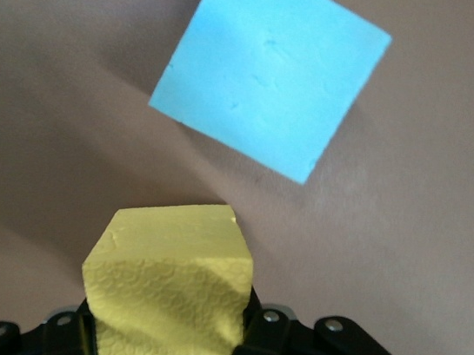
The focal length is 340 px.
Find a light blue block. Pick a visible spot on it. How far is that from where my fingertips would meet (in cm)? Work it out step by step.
Where the fingertips would meet: pixel (175, 283), depth ≈ 16.4 cm
Light blue block: pixel (270, 66), depth ≈ 11.1 cm
Forward = object depth - fingertip depth = 11.1 - 16.4 = -5.3 cm
Right of the fingertips ≈ 3.5 cm
Down from the fingertips ≈ -9.1 cm
Straight-line distance = sqrt(forward^2 + right^2 + down^2) = sqrt((-5.3)^2 + 3.5^2 + (-9.1)^2) = 11.1 cm
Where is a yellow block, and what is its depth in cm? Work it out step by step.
Position in the image: (167, 270)
Edge pixels: (85, 286), (250, 286)
Apparent span = 250 - 85 = 165 px
Physical span ≈ 5.7 cm
Distance = focal length * physical span / apparent span = 340 * 5.7 / 165 = 11.7 cm
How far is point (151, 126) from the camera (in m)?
0.17
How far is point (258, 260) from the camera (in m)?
0.18
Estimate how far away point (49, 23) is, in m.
0.16
